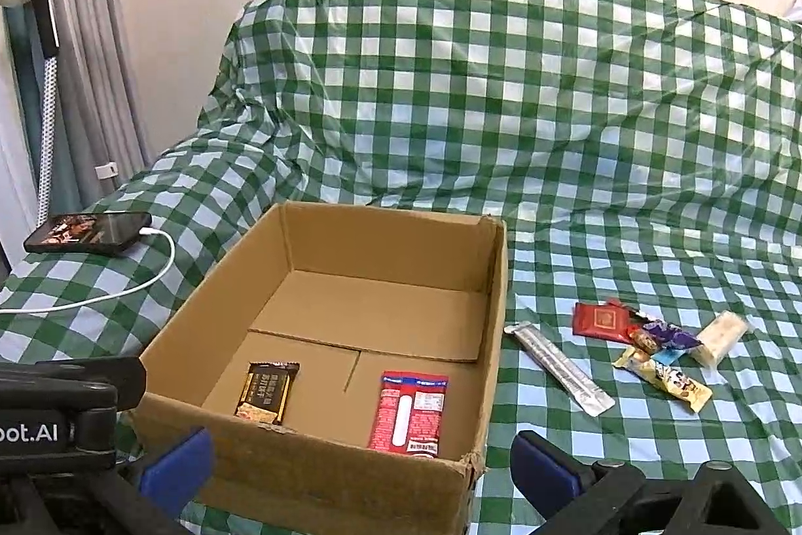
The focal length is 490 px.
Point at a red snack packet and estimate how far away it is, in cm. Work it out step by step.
Position in the image: (408, 415)
Edges: (377, 408), (440, 417)
Size in pixels = √((440 − 377)² + (417 − 408)²) = 64 px
Physical size ≈ 5.9 cm
Depth = focal length × physical size ÷ size in pixels = 490 × 5.9 ÷ 64 = 45.2 cm
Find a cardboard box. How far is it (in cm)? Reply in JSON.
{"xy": [353, 294], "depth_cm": 61.2}
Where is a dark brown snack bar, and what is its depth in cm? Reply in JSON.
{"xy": [266, 388], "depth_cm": 46.3}
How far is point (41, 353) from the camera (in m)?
0.377
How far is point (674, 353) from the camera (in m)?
0.492
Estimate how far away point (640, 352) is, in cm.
50.0
